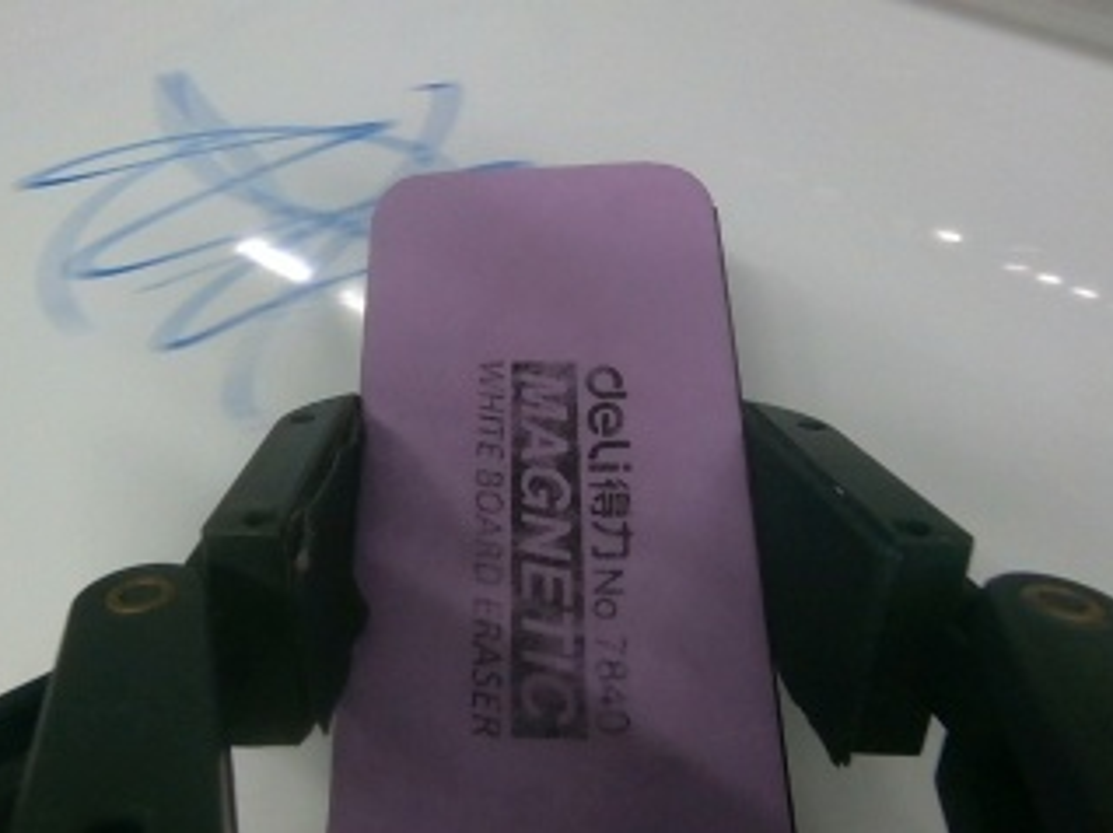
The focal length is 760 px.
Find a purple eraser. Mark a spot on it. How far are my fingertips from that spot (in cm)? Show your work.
Where the fingertips would meet: pixel (531, 463), depth ≈ 11.2 cm
Purple eraser: pixel (558, 708), depth ≈ 8.0 cm
Forward = object depth - fingertip depth = 8.0 - 11.2 = -3.2 cm
Right of the fingertips ≈ 0.0 cm
Down from the fingertips ≈ 2.4 cm
Straight-line distance = sqrt(forward^2 + right^2 + down^2) = sqrt((-3.2)^2 + 0.0^2 + 2.4^2) = 4.0 cm
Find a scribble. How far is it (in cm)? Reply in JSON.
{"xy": [208, 187], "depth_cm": 15.1}
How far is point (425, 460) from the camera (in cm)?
8.9
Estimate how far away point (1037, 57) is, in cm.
15.4
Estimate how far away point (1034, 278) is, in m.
0.137
